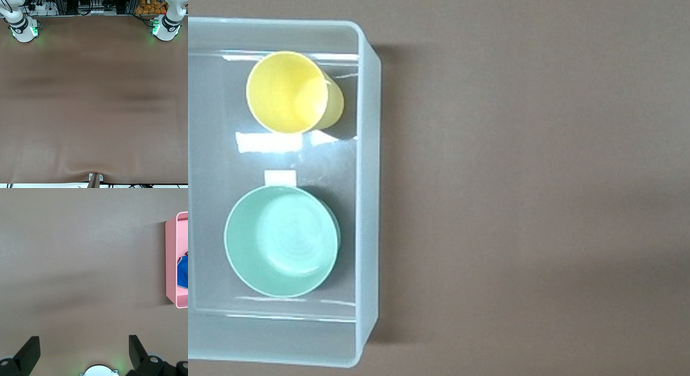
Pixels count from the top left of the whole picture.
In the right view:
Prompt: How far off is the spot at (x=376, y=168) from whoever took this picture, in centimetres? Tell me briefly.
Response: The estimated depth of the spot at (x=376, y=168) from the camera is 56.2 cm.

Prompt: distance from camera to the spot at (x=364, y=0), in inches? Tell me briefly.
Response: The camera sees the spot at (x=364, y=0) at a depth of 22.5 in.

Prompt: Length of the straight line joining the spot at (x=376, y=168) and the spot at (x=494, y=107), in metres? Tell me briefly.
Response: A string stretched from the spot at (x=376, y=168) to the spot at (x=494, y=107) would measure 0.142 m.

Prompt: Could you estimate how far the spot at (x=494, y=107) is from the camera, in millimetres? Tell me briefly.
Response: From the lens, the spot at (x=494, y=107) is about 558 mm away.

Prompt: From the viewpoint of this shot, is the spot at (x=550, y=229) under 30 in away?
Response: yes

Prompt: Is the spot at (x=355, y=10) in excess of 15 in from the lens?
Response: yes

